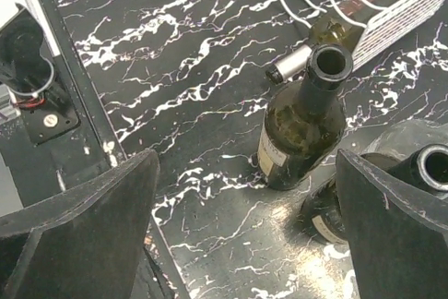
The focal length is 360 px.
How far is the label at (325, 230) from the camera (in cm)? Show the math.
True size ≈ 3.9 cm
Edges: (312, 218), (340, 244)
Size in the image = sqrt((340 - 312)^2 + (244 - 218)^2) = 38 px
Depth = focal length * true size / size in the image = 360 * 3.9 / 38 = 36.9 cm
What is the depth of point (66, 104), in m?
0.524
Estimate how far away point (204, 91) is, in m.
0.541
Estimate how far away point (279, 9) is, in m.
0.600
